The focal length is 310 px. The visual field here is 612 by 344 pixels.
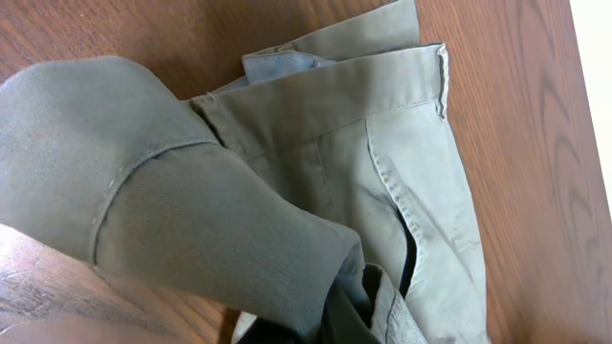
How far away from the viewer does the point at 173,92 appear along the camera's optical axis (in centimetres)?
15.8

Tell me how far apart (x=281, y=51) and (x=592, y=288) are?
683mm

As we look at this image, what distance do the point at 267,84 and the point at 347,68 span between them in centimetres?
6.0

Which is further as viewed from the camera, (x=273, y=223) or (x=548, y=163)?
(x=548, y=163)

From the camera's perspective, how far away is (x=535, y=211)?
1.290ft

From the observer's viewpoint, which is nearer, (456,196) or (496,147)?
(456,196)

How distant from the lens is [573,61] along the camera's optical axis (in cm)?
39.8

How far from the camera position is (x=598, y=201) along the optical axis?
50.6 cm

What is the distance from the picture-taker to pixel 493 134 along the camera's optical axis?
1.051ft

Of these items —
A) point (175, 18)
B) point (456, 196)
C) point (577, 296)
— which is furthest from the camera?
point (577, 296)

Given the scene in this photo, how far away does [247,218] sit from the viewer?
0.286 feet

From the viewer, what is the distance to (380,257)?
244 millimetres

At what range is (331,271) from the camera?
0.278ft

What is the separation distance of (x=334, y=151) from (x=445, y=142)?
12.0 centimetres

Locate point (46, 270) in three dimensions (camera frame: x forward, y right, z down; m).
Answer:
(0.140, -0.119, 0.045)

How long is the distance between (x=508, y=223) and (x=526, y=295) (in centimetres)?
13.0

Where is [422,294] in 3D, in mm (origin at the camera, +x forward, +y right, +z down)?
(279, 103, 110)
